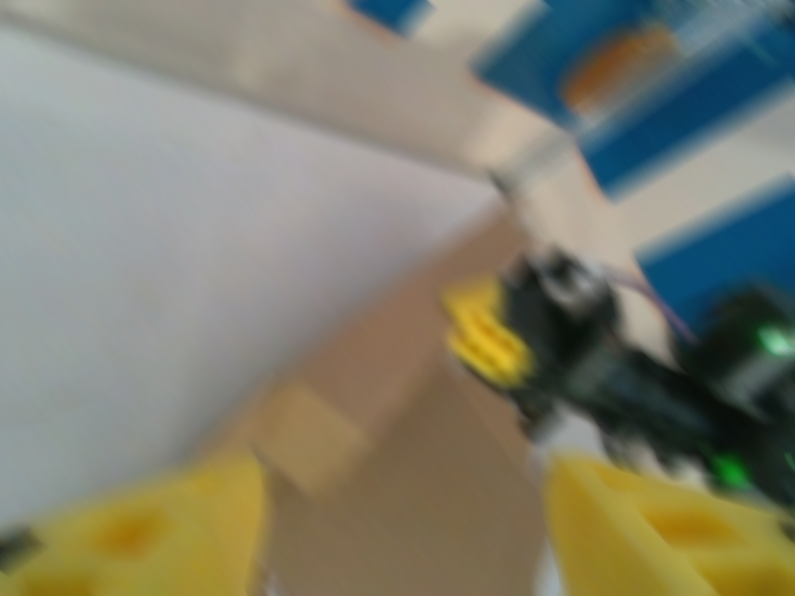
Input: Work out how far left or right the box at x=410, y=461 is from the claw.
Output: 0.8 centimetres right.
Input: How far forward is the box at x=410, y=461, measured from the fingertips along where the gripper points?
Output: Around 26.2 centimetres.
